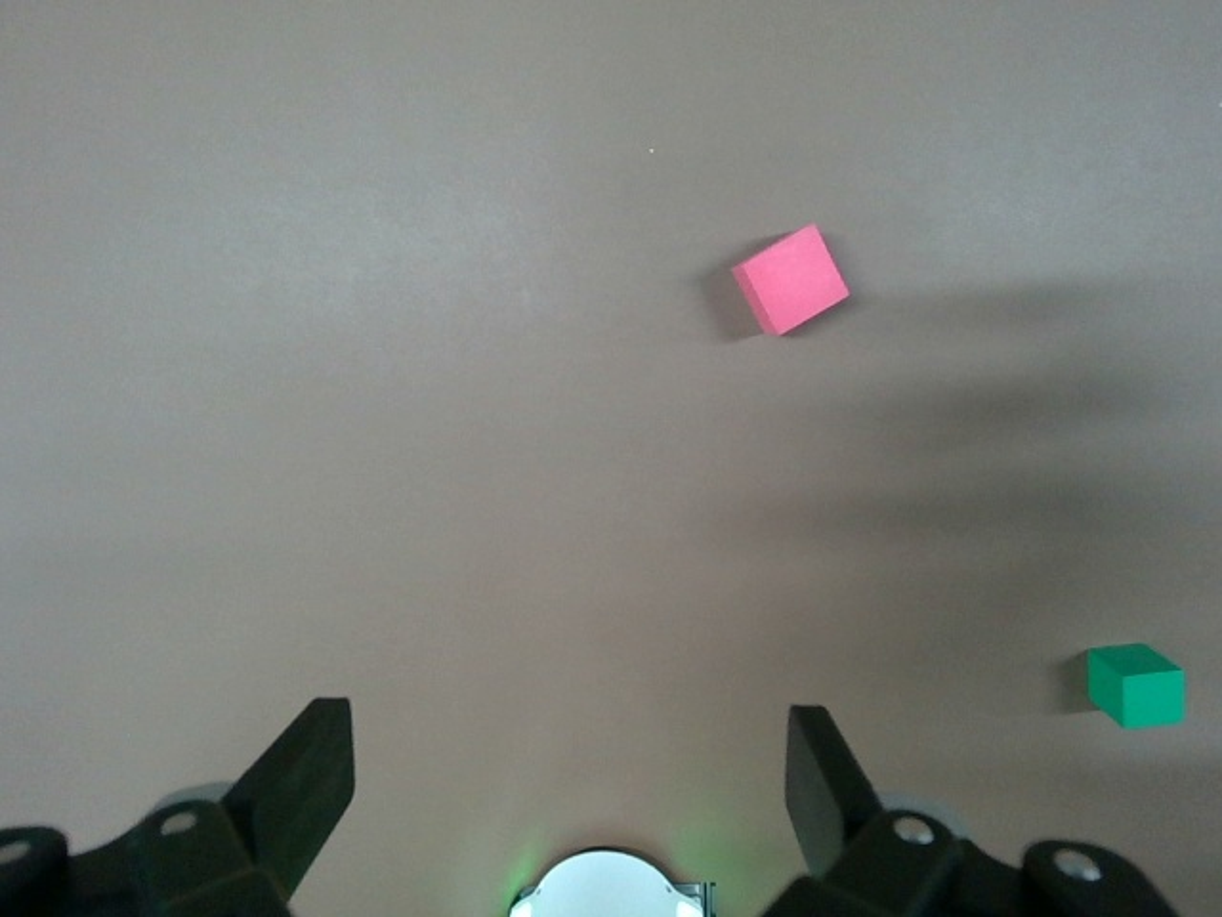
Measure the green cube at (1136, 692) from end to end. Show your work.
Real span ≈ 7.1 cm
Opposite edges: (1136, 644), (1136, 726)
Span in pixels = 726 - 644 = 82 px
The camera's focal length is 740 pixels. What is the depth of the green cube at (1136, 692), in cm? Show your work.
Distance = focal length · real span / span in pixels = 740 · 7.1 / 82 = 64.1 cm
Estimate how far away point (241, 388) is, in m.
0.630
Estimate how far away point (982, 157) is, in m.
0.573
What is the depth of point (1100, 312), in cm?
59.4
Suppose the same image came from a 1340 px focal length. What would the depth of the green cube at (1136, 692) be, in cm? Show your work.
Distance = focal length · real span / span in pixels = 1340 · 7.1 / 82 = 116.0 cm
